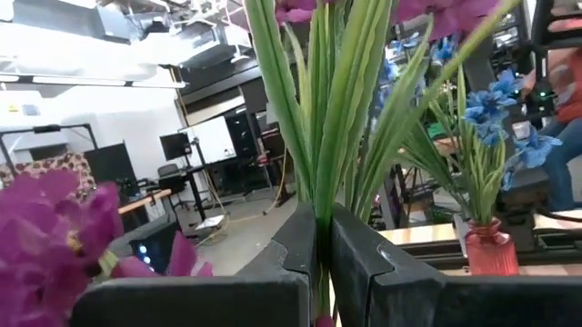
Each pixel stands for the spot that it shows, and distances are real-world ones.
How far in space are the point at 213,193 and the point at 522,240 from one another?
5016 mm

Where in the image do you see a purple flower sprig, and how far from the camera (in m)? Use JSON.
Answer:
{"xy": [332, 109], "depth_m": 0.096}

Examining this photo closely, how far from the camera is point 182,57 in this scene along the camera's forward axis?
4.562 meters

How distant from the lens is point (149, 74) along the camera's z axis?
182.60 inches

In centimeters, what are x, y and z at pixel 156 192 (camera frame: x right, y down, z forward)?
(-156.9, 29.6, 335.7)

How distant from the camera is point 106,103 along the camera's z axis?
4301 mm

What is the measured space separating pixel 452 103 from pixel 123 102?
509.7cm

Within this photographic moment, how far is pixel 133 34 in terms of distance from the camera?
3735 millimetres

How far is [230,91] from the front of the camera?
511.0 cm

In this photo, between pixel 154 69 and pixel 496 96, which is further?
pixel 154 69

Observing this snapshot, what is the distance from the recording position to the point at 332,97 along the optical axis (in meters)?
0.096

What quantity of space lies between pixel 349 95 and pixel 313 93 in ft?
0.043

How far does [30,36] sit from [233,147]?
278.0cm

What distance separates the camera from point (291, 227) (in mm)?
83

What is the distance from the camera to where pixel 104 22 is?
347.2 centimetres

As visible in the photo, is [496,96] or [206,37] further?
[206,37]

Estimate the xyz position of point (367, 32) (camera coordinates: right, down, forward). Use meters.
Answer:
(0.024, -0.043, 0.094)

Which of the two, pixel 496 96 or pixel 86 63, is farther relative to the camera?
pixel 86 63
